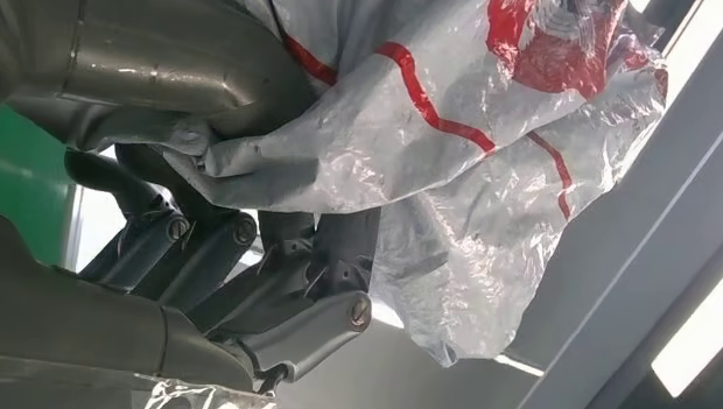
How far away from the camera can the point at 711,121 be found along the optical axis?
8.062 ft

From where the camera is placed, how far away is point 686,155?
2.50 metres

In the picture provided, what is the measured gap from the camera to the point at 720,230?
2.60m

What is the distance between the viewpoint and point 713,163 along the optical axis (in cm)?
249.8

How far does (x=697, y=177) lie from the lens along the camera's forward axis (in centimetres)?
251.6

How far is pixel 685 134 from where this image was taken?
247.1 cm
